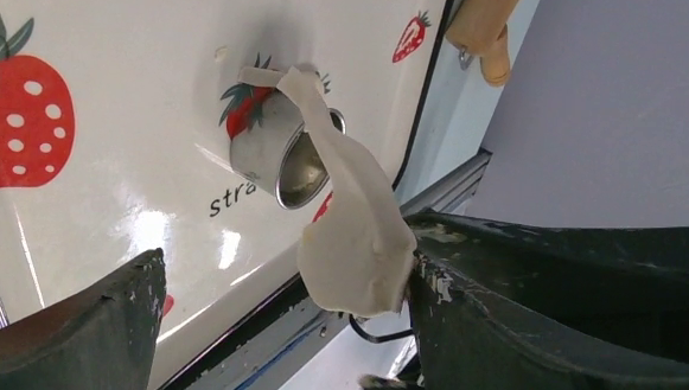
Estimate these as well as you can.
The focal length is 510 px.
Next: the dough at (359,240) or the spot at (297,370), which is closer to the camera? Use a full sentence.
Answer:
Looking at the dough at (359,240) and the spot at (297,370), what sits nearer the lens is the dough at (359,240).
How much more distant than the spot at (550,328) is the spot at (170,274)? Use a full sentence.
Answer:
The additional distance from the camera to the spot at (170,274), beyond the spot at (550,328), is 18.6 cm.
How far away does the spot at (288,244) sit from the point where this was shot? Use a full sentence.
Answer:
Looking through the camera, the spot at (288,244) is about 38.3 cm away.
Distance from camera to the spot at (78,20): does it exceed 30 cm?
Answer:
no
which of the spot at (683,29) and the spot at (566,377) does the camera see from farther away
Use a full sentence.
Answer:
Looking at the spot at (683,29) and the spot at (566,377), the one further back is the spot at (683,29).
